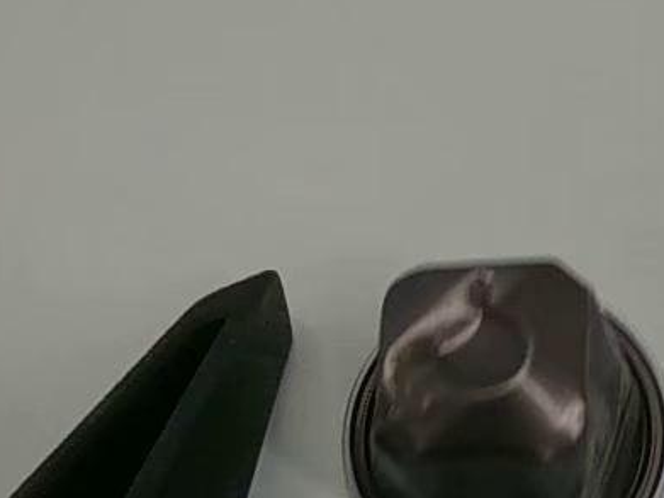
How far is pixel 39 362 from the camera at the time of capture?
0.138 metres

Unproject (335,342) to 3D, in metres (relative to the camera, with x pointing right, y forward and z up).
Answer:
(0.001, 0.132, -0.011)

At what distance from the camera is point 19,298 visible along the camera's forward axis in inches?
5.62

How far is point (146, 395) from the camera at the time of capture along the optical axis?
0.108 metres

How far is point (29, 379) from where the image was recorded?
13.7 cm

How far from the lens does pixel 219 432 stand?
10.8 centimetres

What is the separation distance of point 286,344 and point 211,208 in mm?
24

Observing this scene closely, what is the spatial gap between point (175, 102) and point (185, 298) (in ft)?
0.095

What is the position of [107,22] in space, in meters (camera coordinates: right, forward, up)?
(-0.028, 0.162, 0.030)

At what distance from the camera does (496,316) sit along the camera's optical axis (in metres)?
0.099

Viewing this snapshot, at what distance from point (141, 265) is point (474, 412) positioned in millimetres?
59

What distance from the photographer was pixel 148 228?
0.474 feet

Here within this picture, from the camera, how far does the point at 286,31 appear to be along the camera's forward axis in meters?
0.156

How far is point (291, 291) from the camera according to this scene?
0.447 feet

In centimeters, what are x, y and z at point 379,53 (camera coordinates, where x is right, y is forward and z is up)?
(0.7, 15.2, 2.6)
